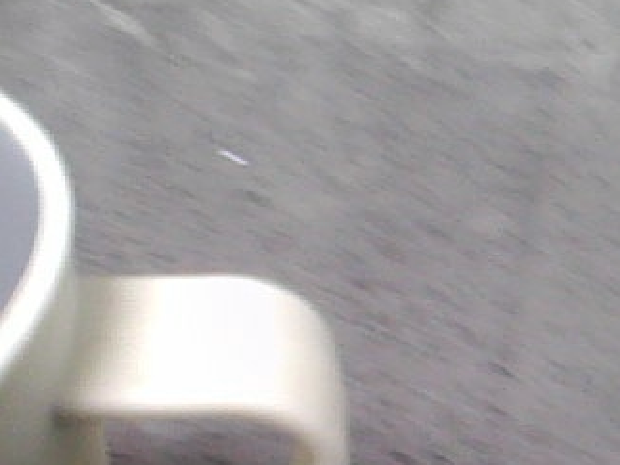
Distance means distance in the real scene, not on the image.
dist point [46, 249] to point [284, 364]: 2.5 centimetres
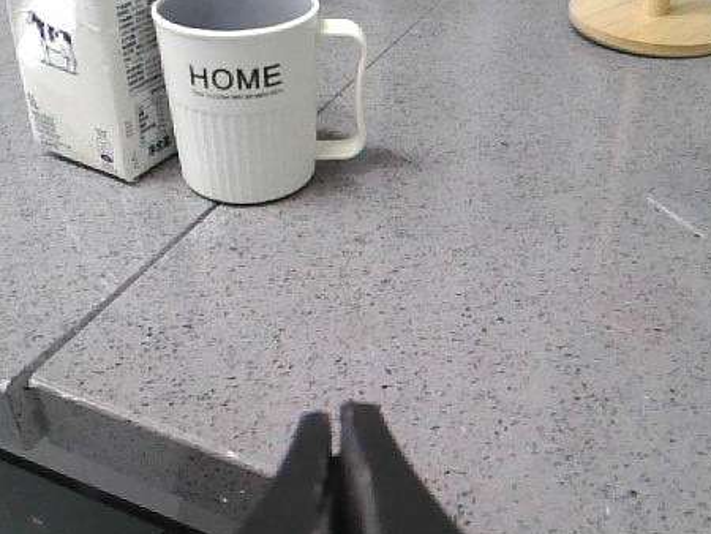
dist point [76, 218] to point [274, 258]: 11.1 centimetres
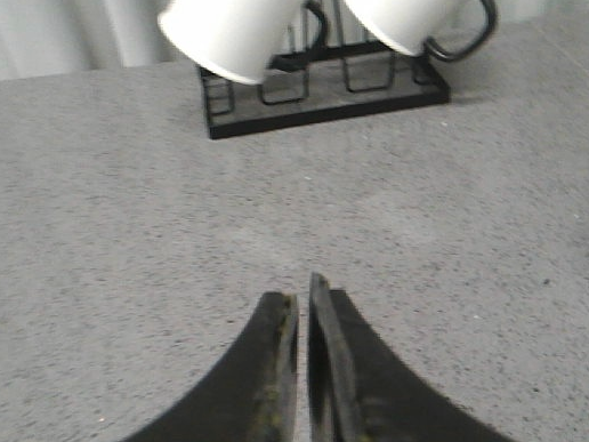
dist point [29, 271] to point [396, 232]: 25.6 centimetres
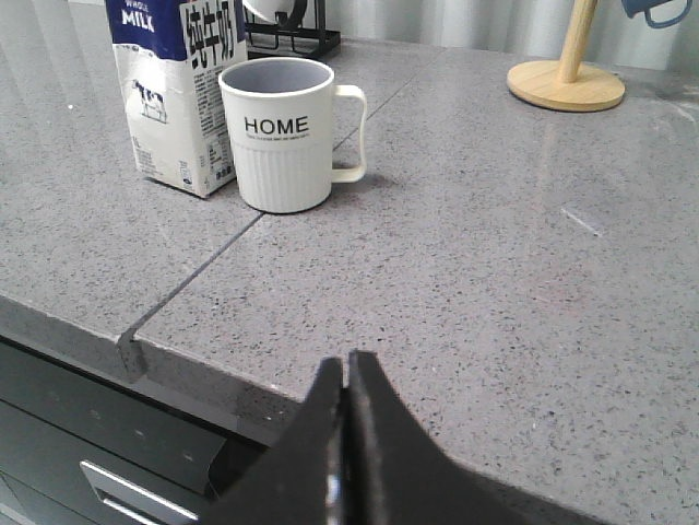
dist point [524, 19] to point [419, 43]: 14.7 centimetres
